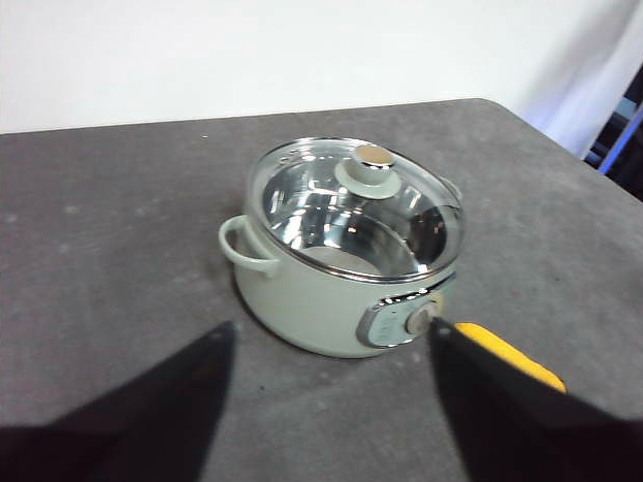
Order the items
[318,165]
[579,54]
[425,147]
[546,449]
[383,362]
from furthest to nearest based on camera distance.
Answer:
[579,54], [425,147], [318,165], [383,362], [546,449]

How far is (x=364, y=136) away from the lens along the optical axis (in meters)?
0.89

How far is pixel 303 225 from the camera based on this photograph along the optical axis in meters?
0.59

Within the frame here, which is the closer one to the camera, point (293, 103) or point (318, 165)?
point (318, 165)

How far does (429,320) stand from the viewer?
45.7cm

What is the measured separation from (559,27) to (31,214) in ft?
3.83

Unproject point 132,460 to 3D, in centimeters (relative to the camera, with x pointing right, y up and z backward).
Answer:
(-3.1, -3.7, -7.9)

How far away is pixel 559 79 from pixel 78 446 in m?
1.45

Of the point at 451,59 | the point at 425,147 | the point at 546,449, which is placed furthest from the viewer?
the point at 451,59

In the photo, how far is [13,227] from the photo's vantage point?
0.56m

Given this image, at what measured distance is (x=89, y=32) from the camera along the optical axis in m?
0.66

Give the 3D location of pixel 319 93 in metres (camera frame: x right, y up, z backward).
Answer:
(-0.004, 0.291, -0.924)

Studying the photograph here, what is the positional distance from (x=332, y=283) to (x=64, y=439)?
13.97 inches

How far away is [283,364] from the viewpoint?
0.49 meters

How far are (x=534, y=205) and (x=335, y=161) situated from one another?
0.43 m

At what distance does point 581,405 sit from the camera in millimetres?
85

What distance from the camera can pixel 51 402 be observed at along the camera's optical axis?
42.0cm

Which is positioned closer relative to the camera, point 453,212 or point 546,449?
point 546,449

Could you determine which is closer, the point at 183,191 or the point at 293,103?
the point at 183,191

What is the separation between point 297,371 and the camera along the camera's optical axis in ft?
1.60

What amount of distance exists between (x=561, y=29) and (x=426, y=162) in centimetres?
59.6

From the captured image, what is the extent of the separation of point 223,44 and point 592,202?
0.71 m

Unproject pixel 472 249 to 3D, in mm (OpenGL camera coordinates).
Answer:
(223, -12, -691)
